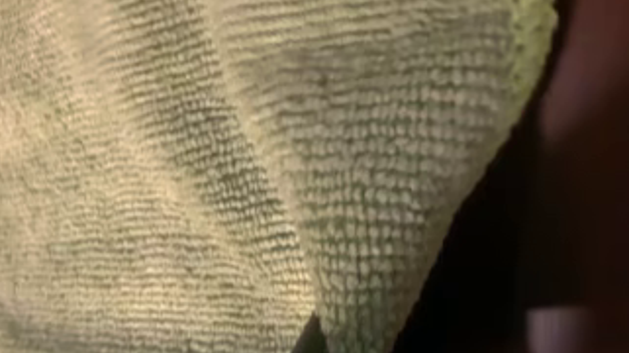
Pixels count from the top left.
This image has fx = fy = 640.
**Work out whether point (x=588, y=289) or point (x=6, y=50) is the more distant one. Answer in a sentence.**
I'd go with point (x=6, y=50).

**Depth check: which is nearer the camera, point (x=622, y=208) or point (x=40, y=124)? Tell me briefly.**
Point (x=622, y=208), by the look of it.

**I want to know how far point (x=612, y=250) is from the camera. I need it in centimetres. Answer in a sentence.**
The depth is 7.8 centimetres.

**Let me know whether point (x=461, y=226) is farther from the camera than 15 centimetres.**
No

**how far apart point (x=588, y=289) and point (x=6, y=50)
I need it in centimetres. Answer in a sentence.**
That's roughly 14.6 centimetres.

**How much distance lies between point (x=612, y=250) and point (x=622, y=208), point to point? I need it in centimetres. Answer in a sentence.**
The distance is about 0.6 centimetres.

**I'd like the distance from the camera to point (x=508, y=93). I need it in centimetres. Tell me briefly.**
Estimated at 8.2 centimetres.

